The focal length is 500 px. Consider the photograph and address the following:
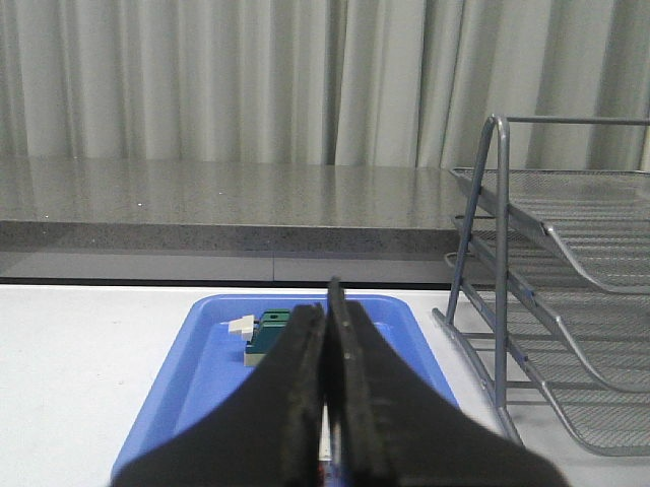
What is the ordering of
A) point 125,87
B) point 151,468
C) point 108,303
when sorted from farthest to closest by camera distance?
1. point 125,87
2. point 108,303
3. point 151,468

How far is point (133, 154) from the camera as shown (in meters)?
1.332

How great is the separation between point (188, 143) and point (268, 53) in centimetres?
32.4

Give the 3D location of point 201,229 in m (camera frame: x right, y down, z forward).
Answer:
(-0.177, 0.013, 0.710)

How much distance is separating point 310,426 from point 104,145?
1.347 metres

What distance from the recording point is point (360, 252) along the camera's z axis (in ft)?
2.403

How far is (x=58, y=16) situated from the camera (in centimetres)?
121.8

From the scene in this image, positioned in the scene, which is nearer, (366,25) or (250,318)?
(250,318)

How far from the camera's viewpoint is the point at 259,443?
65 millimetres

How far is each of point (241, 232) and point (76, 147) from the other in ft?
2.630

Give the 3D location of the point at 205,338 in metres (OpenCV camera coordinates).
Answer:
(-0.137, 0.134, 0.570)

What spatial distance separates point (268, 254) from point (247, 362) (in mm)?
230

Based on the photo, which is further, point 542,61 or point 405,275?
point 542,61

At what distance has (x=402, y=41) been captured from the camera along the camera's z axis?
127.3 centimetres

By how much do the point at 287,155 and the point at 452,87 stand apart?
0.478 m

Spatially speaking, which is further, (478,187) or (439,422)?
(478,187)

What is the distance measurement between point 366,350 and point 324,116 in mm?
1279

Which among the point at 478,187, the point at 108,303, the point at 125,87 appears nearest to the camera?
the point at 478,187

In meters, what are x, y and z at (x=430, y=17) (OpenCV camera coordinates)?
(0.268, -0.523, 1.289)

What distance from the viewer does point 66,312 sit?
0.637 metres

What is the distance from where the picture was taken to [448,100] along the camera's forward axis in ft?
4.388

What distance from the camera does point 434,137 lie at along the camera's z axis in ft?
4.449

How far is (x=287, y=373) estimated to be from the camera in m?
0.086
